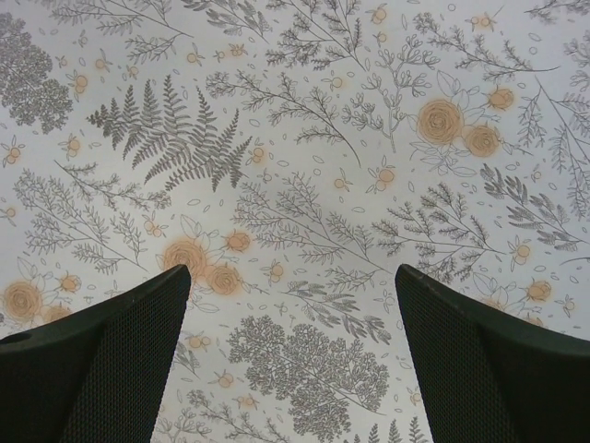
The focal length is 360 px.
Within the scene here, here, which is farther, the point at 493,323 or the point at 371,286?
the point at 371,286

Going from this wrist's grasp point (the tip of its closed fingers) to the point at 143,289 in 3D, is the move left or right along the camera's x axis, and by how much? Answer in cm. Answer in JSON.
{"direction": "left", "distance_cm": 4.6}

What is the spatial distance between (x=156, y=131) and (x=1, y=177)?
16.3 cm

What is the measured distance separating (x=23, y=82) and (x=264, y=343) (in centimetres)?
33.8

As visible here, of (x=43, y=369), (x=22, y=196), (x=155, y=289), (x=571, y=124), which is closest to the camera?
(x=43, y=369)

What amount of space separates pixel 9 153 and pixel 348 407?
407 mm

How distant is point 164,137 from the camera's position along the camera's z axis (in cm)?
33.6

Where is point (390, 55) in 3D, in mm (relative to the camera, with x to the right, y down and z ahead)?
(84, -150, 318)

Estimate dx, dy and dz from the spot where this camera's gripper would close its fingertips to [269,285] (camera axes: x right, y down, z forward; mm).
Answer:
(-23, 37, 189)

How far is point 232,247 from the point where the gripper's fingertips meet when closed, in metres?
0.197

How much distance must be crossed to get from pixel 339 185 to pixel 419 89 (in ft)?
0.357

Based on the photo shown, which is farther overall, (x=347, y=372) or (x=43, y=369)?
(x=347, y=372)

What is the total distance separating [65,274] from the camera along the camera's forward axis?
351 mm

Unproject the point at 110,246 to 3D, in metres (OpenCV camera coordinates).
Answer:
(-0.178, 0.020, 0.346)

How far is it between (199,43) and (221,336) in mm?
272

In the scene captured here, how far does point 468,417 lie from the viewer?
0.285 ft

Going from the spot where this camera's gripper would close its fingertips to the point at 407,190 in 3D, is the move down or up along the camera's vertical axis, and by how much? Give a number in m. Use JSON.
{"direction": "up", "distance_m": 0.050}

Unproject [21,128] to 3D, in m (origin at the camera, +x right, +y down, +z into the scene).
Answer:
(-0.264, -0.093, 0.345)

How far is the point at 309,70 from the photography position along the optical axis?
323 mm

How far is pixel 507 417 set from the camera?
2.79 inches

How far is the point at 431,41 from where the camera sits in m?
0.314

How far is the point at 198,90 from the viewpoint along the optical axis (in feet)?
1.087

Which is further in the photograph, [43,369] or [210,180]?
[210,180]

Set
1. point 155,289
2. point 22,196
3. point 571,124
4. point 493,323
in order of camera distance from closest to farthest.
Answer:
point 493,323 → point 155,289 → point 571,124 → point 22,196

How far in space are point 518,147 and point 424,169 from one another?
8.3 centimetres

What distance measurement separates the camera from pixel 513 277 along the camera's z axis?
0.322 m

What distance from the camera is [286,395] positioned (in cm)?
34.4
